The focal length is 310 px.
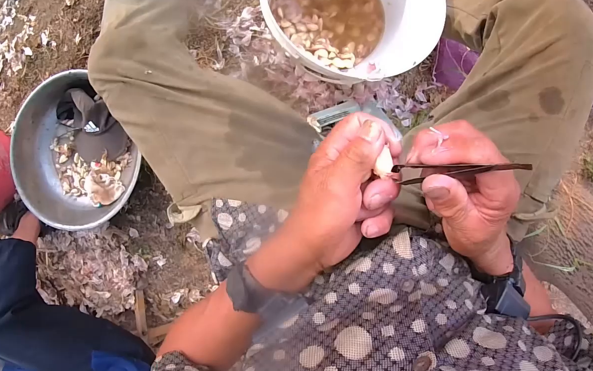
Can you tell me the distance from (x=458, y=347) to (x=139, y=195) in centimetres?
80.9

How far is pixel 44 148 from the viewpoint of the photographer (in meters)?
0.609

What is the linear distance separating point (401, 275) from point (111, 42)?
1.449ft

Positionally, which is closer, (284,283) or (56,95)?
(284,283)

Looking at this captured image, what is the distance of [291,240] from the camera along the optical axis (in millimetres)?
238

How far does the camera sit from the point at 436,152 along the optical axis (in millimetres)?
195

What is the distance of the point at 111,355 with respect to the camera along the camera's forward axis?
1.856ft

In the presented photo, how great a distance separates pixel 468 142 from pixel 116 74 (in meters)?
0.391

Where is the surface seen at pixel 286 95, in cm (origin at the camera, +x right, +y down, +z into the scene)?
(-2.0, -20.0, 65.8)

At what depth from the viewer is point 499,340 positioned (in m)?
0.168

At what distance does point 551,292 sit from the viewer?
1.116 metres

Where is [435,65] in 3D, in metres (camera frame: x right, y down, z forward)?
(0.353, -0.310, 0.680)

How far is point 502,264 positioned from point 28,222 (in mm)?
1038

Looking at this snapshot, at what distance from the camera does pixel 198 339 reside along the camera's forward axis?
0.910 ft

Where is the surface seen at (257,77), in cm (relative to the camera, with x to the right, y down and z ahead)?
(-8.4, -24.6, 66.3)

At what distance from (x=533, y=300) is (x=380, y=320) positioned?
0.762 ft

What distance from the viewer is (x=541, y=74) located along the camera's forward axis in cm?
23.6

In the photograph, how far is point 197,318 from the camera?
0.284 meters

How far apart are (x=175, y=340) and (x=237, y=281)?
0.393ft
